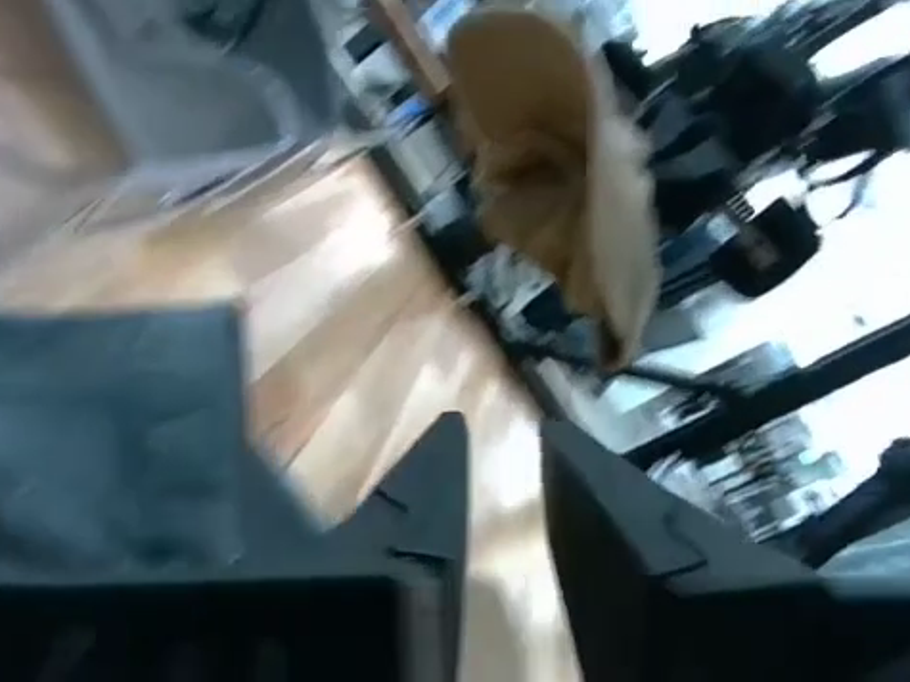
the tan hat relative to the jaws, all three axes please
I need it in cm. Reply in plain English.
I can touch the tan hat with my fingertips by moving 3.8 centimetres to the right, 2.6 centimetres up and 24.9 centimetres forward.
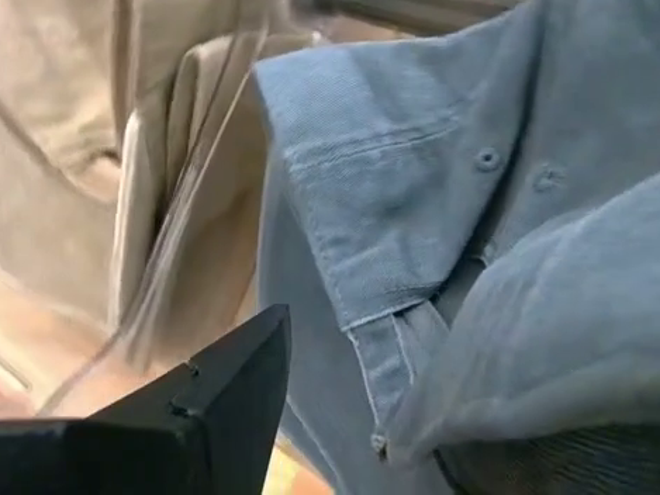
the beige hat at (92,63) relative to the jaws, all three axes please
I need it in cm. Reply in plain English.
I can touch the beige hat at (92,63) with my fingertips by moving 16.6 centimetres to the left, 6.0 centimetres up and 19.1 centimetres forward.
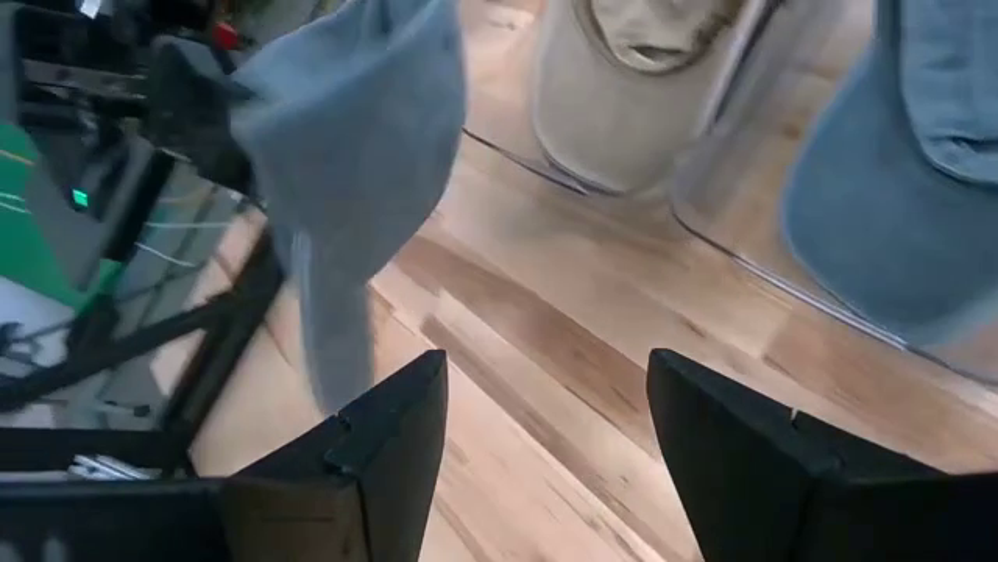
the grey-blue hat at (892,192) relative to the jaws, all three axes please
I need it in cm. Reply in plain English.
I can touch the grey-blue hat at (892,192) with my fingertips by moving 19.5 centimetres to the right, 0.6 centimetres up and 17.4 centimetres forward.
